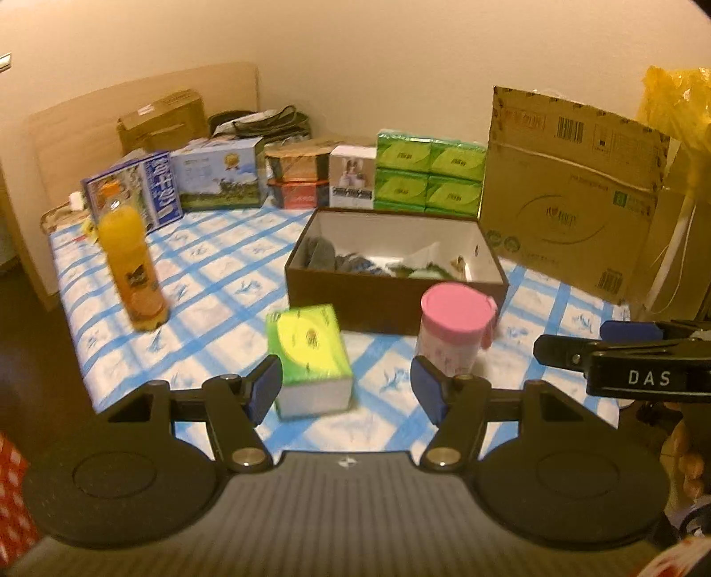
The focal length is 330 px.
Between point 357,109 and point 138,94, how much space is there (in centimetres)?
110.2

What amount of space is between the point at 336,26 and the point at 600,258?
147.4 centimetres

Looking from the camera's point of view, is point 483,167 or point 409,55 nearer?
point 483,167

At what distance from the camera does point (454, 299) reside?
402 mm

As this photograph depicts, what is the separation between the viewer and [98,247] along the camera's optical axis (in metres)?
0.798

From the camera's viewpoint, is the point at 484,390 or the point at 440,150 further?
the point at 440,150

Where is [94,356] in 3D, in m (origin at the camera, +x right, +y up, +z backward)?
(-0.460, -0.137, -0.465)

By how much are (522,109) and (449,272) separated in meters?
0.383

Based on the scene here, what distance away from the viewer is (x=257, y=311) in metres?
0.588

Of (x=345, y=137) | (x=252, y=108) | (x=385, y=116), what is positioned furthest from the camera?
(x=252, y=108)

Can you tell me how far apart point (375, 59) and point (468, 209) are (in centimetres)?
95.5

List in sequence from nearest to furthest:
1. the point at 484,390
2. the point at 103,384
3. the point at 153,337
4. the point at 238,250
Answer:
the point at 484,390 → the point at 103,384 → the point at 153,337 → the point at 238,250

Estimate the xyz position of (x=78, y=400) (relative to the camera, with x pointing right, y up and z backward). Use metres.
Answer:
(-0.987, -0.438, -0.860)

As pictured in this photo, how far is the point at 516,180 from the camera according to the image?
0.633 metres

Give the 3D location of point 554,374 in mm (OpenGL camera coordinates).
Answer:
(336, -152, -446)

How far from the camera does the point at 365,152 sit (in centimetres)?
83.6

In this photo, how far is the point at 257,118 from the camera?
1493 mm

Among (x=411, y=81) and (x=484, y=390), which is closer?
(x=484, y=390)

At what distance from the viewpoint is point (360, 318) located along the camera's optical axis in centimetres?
52.1

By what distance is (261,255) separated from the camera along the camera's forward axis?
74.8 cm

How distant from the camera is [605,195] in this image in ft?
1.638

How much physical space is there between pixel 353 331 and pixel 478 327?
0.760 feet

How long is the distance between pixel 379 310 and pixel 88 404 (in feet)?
3.643
